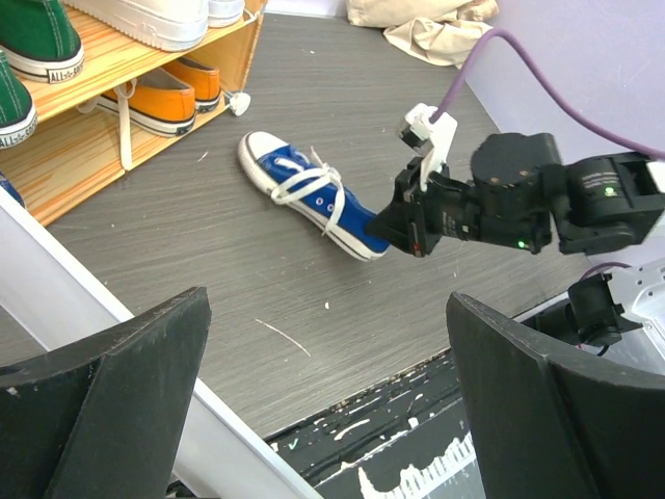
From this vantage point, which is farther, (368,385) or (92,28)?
(368,385)

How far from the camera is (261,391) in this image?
45.4 cm

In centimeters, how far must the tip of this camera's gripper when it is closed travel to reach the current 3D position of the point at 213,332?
35.0

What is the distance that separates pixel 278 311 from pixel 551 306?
0.471 meters

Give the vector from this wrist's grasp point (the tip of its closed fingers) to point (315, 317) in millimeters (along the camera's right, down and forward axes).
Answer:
(-20, 67, 373)

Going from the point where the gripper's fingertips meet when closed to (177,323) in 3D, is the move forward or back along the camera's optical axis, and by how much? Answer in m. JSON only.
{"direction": "back", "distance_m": 0.031}

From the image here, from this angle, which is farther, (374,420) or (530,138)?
(374,420)

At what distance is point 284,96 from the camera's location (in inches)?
27.26

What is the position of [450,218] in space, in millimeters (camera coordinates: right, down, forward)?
(121, -33, 424)

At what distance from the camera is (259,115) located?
0.649 m

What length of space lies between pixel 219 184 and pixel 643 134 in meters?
0.762

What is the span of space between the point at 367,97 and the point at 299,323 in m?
0.483

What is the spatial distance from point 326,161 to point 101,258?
0.356 metres

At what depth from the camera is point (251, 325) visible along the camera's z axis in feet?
1.591

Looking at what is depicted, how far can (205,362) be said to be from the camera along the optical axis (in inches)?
17.54

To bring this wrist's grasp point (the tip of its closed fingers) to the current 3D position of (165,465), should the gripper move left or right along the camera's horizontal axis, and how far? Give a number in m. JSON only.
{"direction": "left", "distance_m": 0.044}

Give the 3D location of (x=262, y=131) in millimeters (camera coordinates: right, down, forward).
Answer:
(-102, -173, 591)

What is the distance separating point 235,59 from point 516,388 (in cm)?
58.7

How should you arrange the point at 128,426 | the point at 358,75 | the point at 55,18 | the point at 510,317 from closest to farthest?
the point at 128,426 < the point at 55,18 < the point at 510,317 < the point at 358,75

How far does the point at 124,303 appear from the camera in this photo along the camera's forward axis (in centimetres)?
44.1

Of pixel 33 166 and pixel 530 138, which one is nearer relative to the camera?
pixel 530 138

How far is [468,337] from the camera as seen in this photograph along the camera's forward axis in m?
0.129

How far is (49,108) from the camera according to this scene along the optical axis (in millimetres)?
354

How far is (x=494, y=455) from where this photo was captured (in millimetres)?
108

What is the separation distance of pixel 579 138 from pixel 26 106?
0.917 m

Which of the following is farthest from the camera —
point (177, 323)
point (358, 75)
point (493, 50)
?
point (493, 50)

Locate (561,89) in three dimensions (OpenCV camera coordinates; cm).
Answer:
(47.6, -33.6, 84.5)
